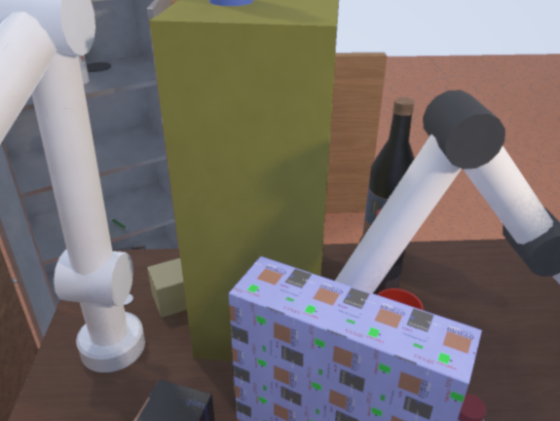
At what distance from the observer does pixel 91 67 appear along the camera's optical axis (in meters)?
1.582

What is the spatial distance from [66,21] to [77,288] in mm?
324

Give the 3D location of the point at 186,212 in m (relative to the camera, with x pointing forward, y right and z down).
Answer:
(0.591, -0.109, 0.003)

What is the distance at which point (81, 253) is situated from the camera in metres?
0.618

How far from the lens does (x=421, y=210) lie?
48.4 centimetres

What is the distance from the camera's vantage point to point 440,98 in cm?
46.7

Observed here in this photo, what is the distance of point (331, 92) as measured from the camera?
1.610ft

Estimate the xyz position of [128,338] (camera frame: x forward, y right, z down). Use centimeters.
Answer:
(71.6, -21.5, 18.1)

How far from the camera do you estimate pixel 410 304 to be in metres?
0.736

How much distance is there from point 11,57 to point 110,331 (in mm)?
388

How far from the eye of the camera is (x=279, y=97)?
0.500 m

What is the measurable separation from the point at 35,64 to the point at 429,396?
0.452 m

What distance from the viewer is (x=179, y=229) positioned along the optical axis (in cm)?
60.6

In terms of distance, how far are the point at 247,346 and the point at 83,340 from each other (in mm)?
346

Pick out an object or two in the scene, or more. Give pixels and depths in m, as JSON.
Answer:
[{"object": "cube", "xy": [168, 287], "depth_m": 0.771}, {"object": "box", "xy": [343, 385], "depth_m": 0.440}]
